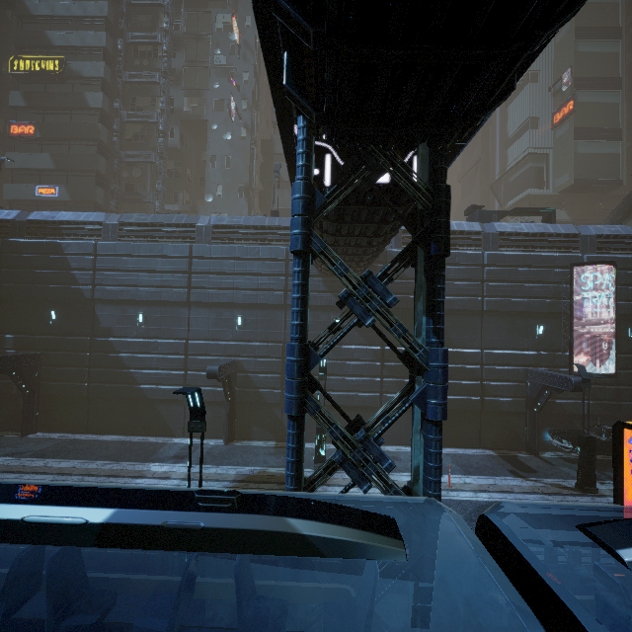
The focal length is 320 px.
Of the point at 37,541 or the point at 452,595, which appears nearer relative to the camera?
the point at 37,541

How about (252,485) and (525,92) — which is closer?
(252,485)

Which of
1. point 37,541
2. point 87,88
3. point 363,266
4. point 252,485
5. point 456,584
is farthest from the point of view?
point 87,88

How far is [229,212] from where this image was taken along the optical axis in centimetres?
3247

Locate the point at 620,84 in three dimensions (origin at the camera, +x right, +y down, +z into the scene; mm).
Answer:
(35128, -26702, 36438)

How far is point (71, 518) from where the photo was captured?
289 centimetres

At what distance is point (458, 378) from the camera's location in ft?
62.5

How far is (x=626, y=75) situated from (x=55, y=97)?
72111 millimetres

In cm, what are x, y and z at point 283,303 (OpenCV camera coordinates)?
(-197, -76, 1939)

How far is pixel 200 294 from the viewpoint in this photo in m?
19.5

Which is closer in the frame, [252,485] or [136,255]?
[252,485]

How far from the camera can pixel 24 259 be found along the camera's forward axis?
19734 mm

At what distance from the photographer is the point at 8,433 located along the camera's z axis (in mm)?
19219

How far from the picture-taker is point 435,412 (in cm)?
565

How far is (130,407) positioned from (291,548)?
20412 millimetres

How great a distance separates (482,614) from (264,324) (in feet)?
57.1

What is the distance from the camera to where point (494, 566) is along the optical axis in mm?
2963

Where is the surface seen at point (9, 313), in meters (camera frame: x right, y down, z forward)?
(-19.25, -0.16, 19.84)

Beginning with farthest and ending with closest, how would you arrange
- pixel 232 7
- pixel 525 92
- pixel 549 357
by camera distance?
pixel 525 92
pixel 232 7
pixel 549 357

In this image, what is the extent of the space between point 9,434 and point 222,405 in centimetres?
1287

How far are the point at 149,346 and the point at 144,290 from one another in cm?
343

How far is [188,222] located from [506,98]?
1914 cm

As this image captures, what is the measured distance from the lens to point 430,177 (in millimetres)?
6090
